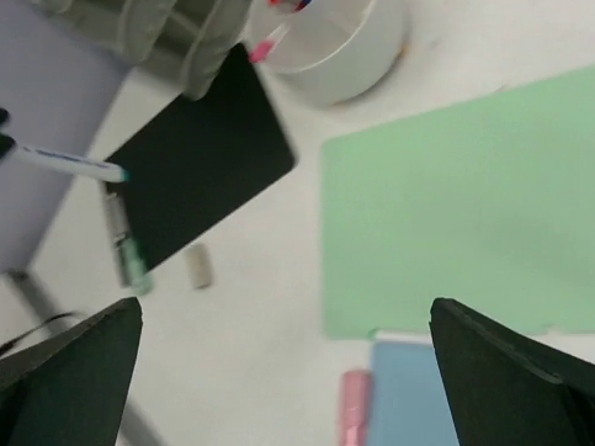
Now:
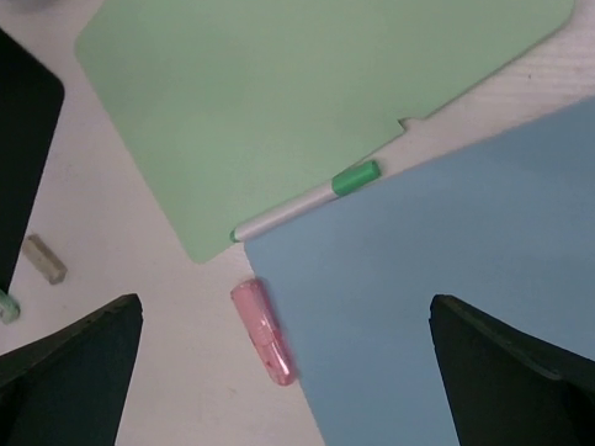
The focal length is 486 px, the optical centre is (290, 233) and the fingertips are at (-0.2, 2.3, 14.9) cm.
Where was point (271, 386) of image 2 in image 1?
out of view
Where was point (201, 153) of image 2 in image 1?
[380, 263]
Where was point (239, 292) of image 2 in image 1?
[349, 377]
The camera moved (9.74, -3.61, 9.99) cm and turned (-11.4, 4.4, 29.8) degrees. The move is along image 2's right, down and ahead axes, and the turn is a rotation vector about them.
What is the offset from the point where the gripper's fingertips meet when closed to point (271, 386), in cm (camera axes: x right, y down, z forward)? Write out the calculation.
In image 1: out of view, so can't triangulate
Depth ≈ 38.8 cm
Right of the camera = (x - centre x) × depth / focal length = (271 - 290) × 38.8 / 486 = -1.5 cm
Down from the camera = (y - centre y) × depth / focal length = (386 - 233) × 38.8 / 486 = 12.2 cm
From the fingertips = (right, down, depth) - fingertips = (-1.5, 12.2, 38.8) - (-0.2, 2.3, 14.9) = (-1.3, 9.9, 23.9) cm
Is that point where the fingertips would close? no
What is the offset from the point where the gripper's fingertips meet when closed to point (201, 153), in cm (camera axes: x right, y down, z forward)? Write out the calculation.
In image 1: (380, 263)
Lens distortion: small
Corrected for the turn = (380, 263) rotated by (11.4, -4.4, -29.8) degrees = (323, 131)
Disparity in x = 323 - 201 = 122 px
Pixels from centre = 323 - 290 = 33 px
Depth = (focal length × move right - pixels from centre × move ahead) / disparity = (486 × 9.74 - 33 × 9.99) / 122 = (4733.64 - 329.67) / 122 = 4403.97 / 122 = 36.1 cm
Right of the camera = (x - centre x) × depth / focal length = (201 - 290) × 36.1 / 486 = -6.6 cm
Down from the camera = (y - centre y) × depth / focal length = (153 - 233) × 36.1 / 486 = -5.9 cm
From the fingertips = (right, down, depth) - fingertips = (-6.6, -5.9, 36.1) - (-0.2, 2.3, 14.9) = (-6.4, -8.2, 21.2) cm
Is that point where the fingertips would close? no
